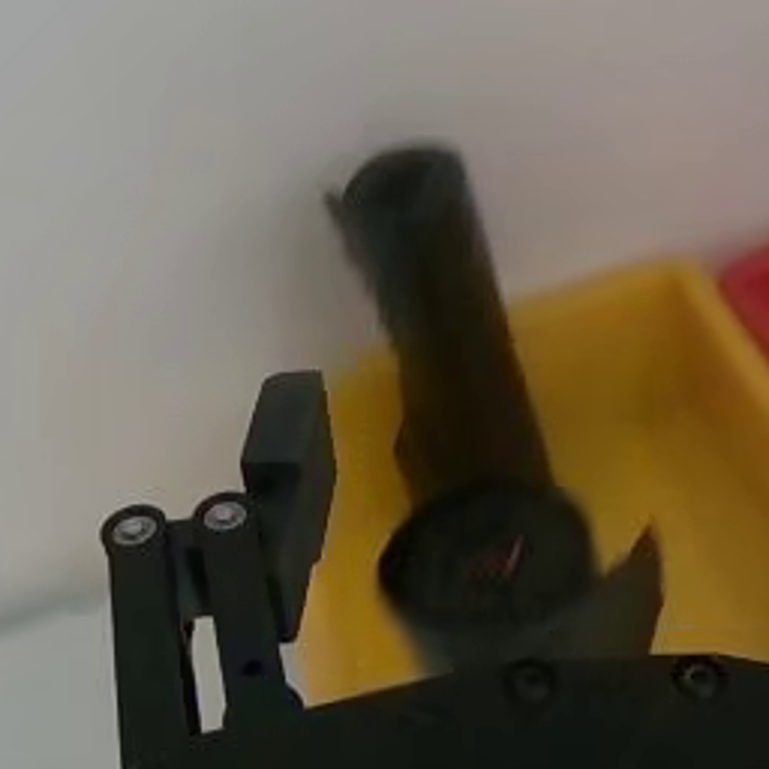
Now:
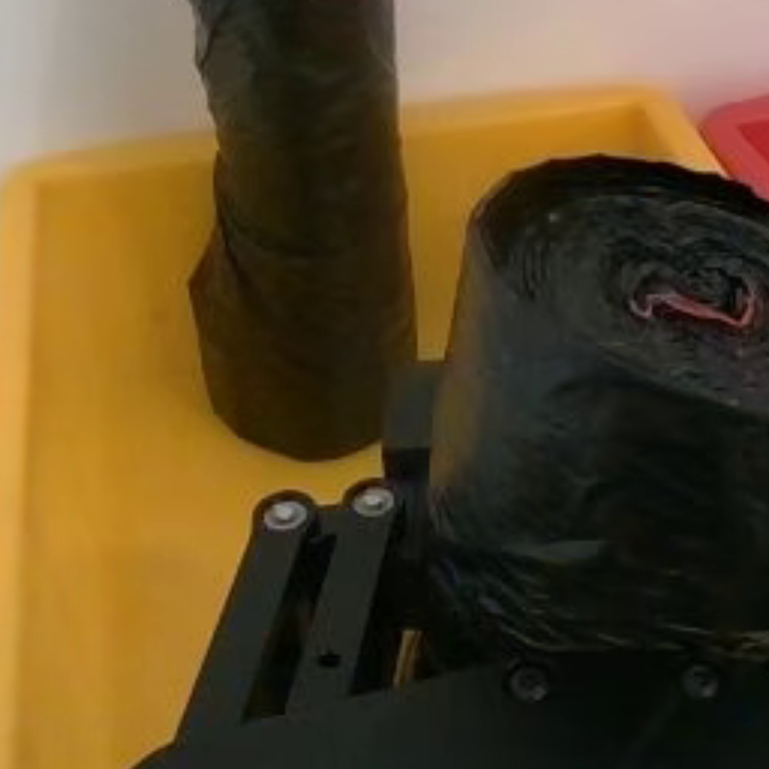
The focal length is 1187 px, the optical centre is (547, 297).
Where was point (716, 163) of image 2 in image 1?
[732, 313]
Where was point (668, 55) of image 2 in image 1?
[688, 237]
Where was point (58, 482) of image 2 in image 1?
[345, 610]
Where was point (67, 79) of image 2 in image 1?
[293, 341]
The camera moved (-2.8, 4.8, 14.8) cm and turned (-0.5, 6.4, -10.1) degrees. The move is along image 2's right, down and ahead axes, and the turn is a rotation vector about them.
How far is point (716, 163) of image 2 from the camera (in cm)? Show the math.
In image 1: (732, 313)
Lens distortion: small
Without the rotation = (732, 313) rotated by (0.5, -6.4, 10.1) degrees = (594, 323)
Shift in y = 323 - 163 = 160 px
Pixels from centre = 323 - 297 = 26 px
Depth = (focal length * move down - pixels from centre * move ahead) / shift = (1187 * 4.8 - 26 * 14.8) / 160 = (5697.6 - 384.8) / 160 = 5312.8 / 160 = 33.2 cm
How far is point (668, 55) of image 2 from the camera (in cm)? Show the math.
In image 1: (688, 237)
Lens distortion: small
Without the rotation = (688, 237) rotated by (0.5, -6.4, 10.1) degrees = (565, 241)
Shift in y = 241 - 55 = 186 px
Pixels from centre = 241 - 297 = -56 px
Depth = (focal length * move down - pixels from centre * move ahead) / shift = (1187 * 4.8 - (-56) * 14.8) / 186 = (5697.6 - (-828.8)) / 186 = 6526.4 / 186 = 35.1 cm
